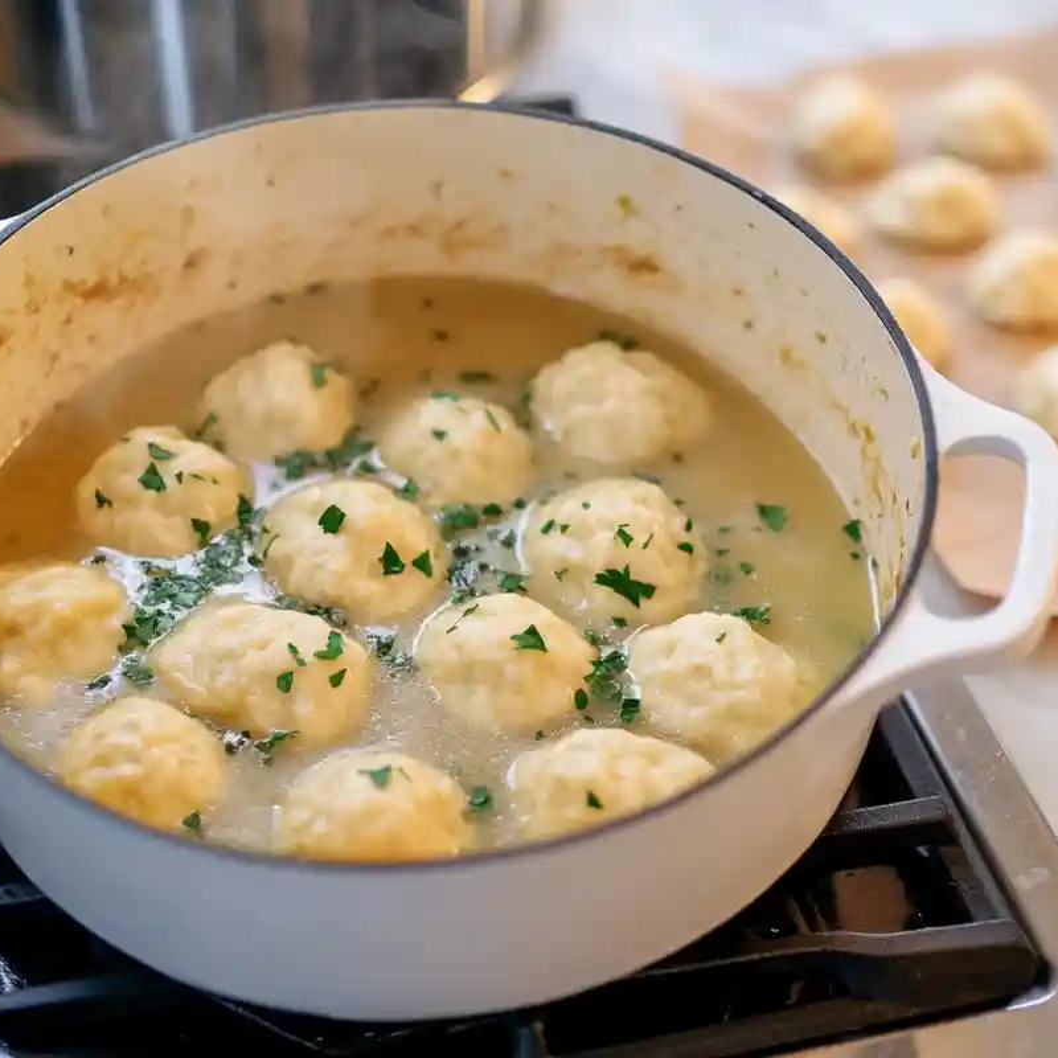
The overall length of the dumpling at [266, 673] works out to 2.3 in.
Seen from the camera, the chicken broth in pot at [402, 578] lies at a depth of 26.2 in.
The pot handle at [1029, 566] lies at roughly 21.2 in from the camera.
